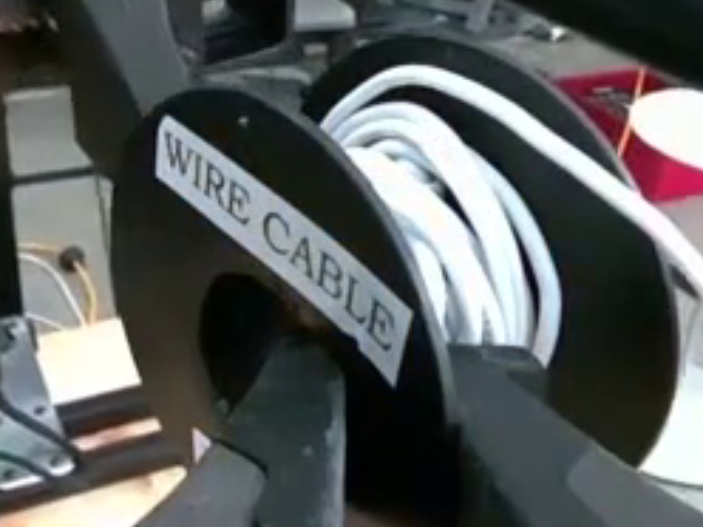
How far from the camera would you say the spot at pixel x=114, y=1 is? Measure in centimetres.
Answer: 15.1 cm
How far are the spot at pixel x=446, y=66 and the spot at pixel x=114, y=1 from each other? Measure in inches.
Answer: 2.5 in
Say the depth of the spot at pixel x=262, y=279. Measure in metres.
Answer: 0.105 m
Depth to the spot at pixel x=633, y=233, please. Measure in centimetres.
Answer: 10.9 cm
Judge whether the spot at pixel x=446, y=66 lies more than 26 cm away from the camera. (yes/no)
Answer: No
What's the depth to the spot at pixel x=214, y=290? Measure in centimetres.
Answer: 11.2 cm
